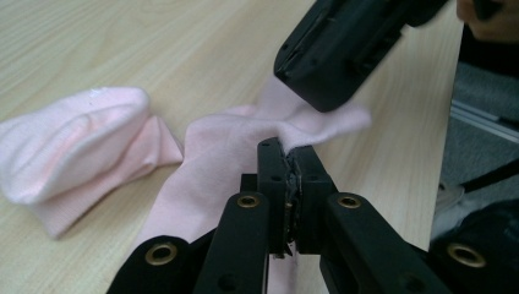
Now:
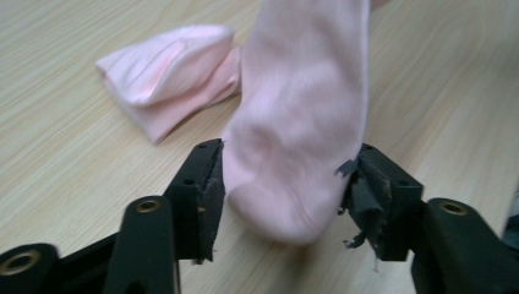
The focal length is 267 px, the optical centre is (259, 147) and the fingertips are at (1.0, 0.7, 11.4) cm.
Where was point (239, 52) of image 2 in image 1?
[158, 124]
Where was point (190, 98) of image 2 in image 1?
[98, 183]
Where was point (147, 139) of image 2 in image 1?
[45, 233]
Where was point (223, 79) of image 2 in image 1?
[138, 158]
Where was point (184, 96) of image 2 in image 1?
[89, 183]
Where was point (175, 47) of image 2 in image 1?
[75, 126]
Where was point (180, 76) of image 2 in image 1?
[79, 167]
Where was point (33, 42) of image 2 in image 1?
out of view
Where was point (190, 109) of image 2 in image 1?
[99, 194]
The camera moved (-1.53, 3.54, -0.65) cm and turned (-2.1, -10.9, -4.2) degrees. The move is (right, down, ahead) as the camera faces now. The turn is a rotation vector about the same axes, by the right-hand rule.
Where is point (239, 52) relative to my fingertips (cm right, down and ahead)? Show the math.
Match in image 1: (158, 124)
Lens distortion: small
Corrected for the turn = (158, 124) rotated by (2.1, 10.9, 4.2) degrees = (215, 110)
Parallax in y = 110 - 52 = 58 px
Pixels from centre = 110 - 147 = -37 px
Depth = (focal length × move down - pixels from centre × move ahead) / parallax = (267 × 3.54 - (-37) × (-0.65)) / 58 = (945.18 - 24.05) / 58 = 921.13 / 58 = 15.9 cm
Right of the camera = (x - centre x) × depth / focal length = (239 - 259) × 15.9 / 267 = -1.2 cm
Down from the camera = (y - centre y) × depth / focal length = (52 - 147) × 15.9 / 267 = -5.7 cm
From the fingertips = (right, down, depth) - fingertips = (-1.2, -5.7, 15.9) - (1.0, 0.7, 11.4) = (-2.2, -6.4, 4.5) cm
Between the fingers? no
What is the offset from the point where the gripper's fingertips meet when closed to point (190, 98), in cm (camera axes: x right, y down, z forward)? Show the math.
Match in image 1: (98, 183)
Lens distortion: small
Corrected for the turn = (98, 183) rotated by (2.1, 10.9, 4.2) degrees = (160, 161)
Parallax in y = 161 - 98 = 63 px
Pixels from centre = 161 - 147 = 14 px
Depth = (focal length × move down - pixels from centre × move ahead) / parallax = (267 × 3.54 - 14 × (-0.65)) / 63 = (945.18 - (-9.1)) / 63 = 954.28 / 63 = 15.1 cm
Right of the camera = (x - centre x) × depth / focal length = (190 - 259) × 15.1 / 267 = -3.9 cm
Down from the camera = (y - centre y) × depth / focal length = (98 - 147) × 15.1 / 267 = -2.8 cm
From the fingertips = (right, down, depth) - fingertips = (-3.9, -2.8, 15.1) - (1.0, 0.7, 11.4) = (-4.9, -3.5, 3.7) cm
Between the fingers? no
